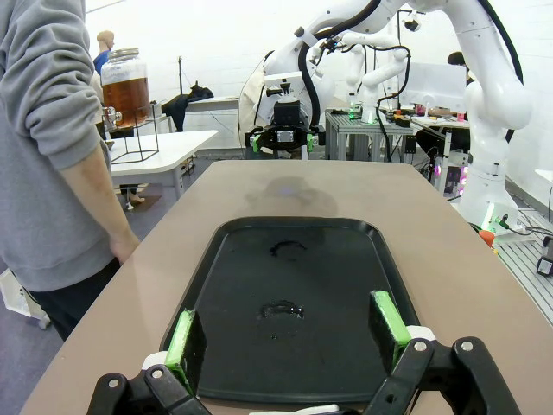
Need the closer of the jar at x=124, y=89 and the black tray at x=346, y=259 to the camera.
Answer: It looks like the black tray is nearer.
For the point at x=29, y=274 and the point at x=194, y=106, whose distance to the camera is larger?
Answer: The more distant is the point at x=194, y=106.
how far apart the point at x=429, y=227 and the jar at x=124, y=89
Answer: About 91.7 cm apart.
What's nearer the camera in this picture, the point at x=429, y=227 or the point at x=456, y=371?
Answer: The point at x=456, y=371 sits closer.
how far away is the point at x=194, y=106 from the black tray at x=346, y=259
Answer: I get 301.3 cm.
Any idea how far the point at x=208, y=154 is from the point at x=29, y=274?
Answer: It's about 350.6 cm.
